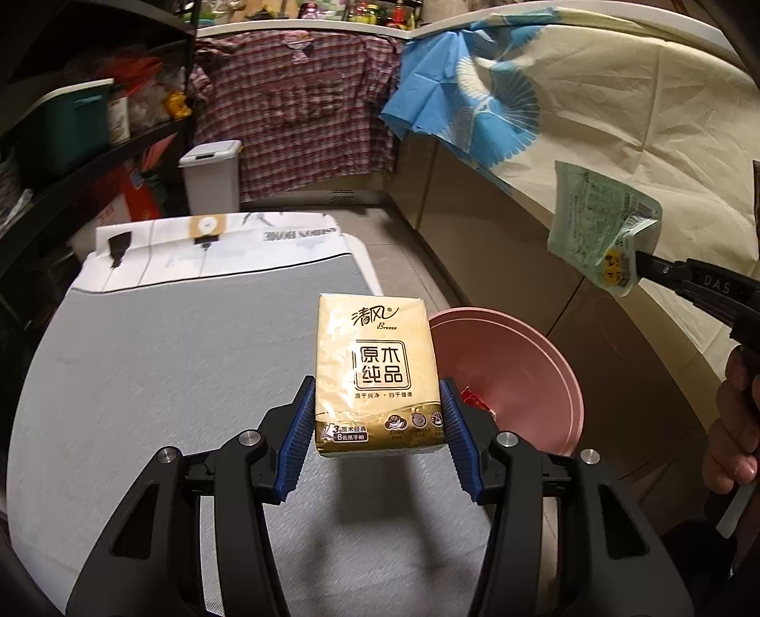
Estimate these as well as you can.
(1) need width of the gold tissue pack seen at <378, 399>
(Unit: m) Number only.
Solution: 0.050
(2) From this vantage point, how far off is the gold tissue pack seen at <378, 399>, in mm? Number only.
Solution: 110
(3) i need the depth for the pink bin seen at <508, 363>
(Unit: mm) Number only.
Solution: 429
